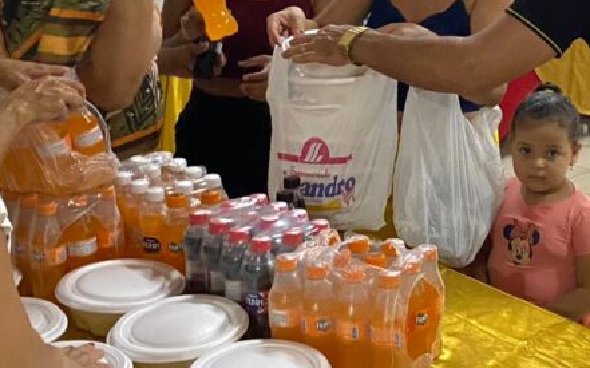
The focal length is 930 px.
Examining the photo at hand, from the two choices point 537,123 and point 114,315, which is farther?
point 537,123

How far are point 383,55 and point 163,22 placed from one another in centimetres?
110

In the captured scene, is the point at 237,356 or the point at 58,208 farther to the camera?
the point at 58,208

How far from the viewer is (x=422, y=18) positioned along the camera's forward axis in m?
2.33

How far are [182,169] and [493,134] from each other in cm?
73

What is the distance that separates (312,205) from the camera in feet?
6.96

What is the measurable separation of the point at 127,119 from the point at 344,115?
0.62m

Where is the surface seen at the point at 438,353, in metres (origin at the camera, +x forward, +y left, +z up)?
(1.70, -0.26, -0.31)

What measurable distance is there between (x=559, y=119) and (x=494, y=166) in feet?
0.77

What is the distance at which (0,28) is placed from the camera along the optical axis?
2.14 m

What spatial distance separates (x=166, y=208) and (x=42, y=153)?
0.26 metres

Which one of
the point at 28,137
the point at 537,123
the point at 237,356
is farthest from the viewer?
the point at 537,123

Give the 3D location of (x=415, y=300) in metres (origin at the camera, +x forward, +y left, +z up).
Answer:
(1.61, -0.21, -0.20)

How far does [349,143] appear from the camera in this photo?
2.09 metres

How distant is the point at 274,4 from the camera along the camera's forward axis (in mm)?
2640

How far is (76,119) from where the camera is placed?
194 cm

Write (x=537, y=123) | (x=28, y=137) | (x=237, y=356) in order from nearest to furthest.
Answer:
(x=237, y=356), (x=28, y=137), (x=537, y=123)

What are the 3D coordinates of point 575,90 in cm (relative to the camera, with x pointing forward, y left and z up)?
(558, -174, 57)

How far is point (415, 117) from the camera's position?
6.83 ft

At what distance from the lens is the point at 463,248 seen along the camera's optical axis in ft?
7.13

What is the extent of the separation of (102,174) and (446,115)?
0.73 metres

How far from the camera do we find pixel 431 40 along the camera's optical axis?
1.84m

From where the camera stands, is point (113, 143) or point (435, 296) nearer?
point (435, 296)
